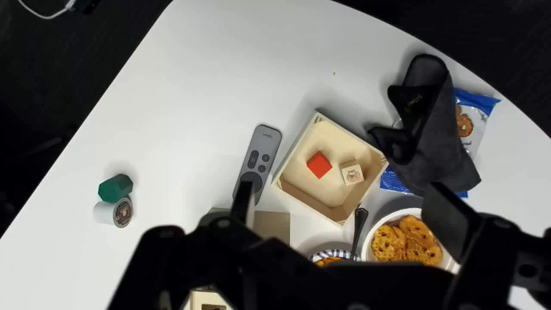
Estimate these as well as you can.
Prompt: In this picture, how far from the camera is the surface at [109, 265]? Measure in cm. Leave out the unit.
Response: 58.0

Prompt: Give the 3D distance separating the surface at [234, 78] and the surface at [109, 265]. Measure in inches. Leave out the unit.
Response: 16.2

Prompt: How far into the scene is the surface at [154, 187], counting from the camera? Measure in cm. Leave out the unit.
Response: 54.3

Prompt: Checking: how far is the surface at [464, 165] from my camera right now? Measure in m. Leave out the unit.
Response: 0.474

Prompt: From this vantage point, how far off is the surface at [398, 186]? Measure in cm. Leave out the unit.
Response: 50.3

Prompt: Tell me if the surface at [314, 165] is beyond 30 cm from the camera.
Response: Yes

